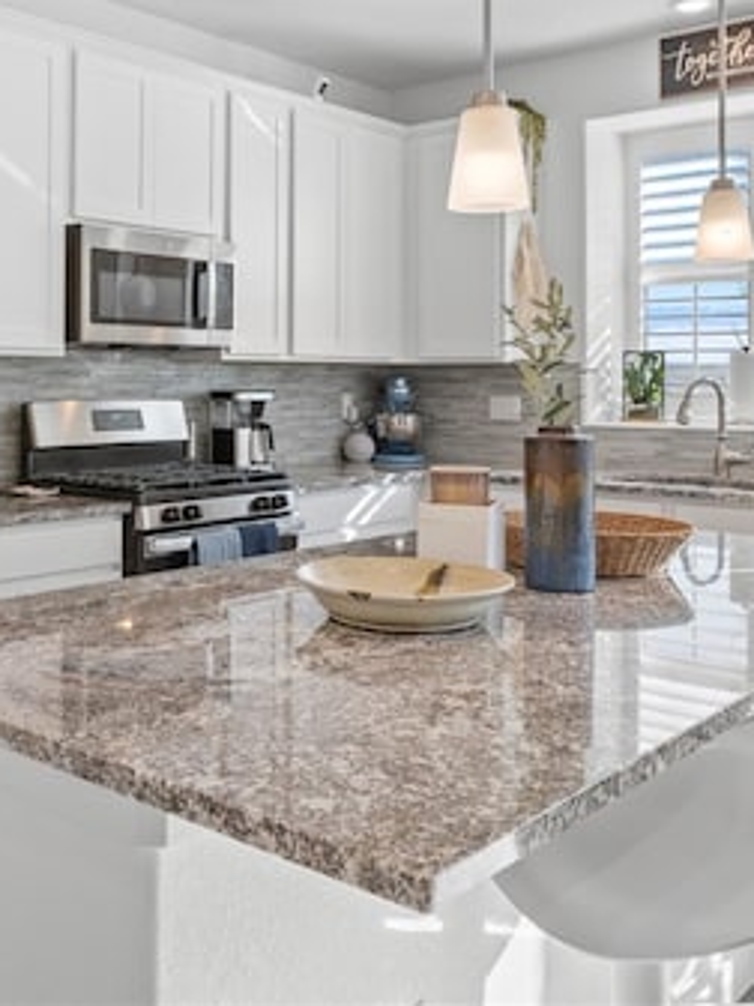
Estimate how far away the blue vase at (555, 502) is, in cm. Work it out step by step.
Opposite edges: (560, 430), (559, 593)
True span ≈ 26.2 cm
Span in the image = √((560 − 559)² + (593 − 430)²) = 163 px
Focal length ≈ 1130 px
Depth = focal length × true span ÷ span in the image = 1130 × 26.2 ÷ 163 = 181.6 cm
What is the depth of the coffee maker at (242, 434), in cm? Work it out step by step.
Opposite edges: (241, 389), (241, 470)
True span ≈ 32.7 cm
Span in the image = 470 − 389 = 81 px
Depth = focal length × true span ÷ span in the image = 1130 × 32.7 ÷ 81 = 456.2 cm
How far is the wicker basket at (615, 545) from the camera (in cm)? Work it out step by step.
Opposite edges: (504, 537), (688, 540)
True span ≈ 32.4 cm
Span in the image = √((688 − 504)² + (540 − 537)²) = 184 px
Depth = focal length × true span ÷ span in the image = 1130 × 32.4 ÷ 184 = 199.0 cm
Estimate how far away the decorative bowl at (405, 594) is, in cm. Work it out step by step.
Opposite edges: (297, 579), (515, 584)
True span ≈ 30.6 cm
Span in the image = √((515 − 297)² + (584 − 579)²) = 218 px
Depth = focal length × true span ÷ span in the image = 1130 × 30.6 ÷ 218 = 158.6 cm
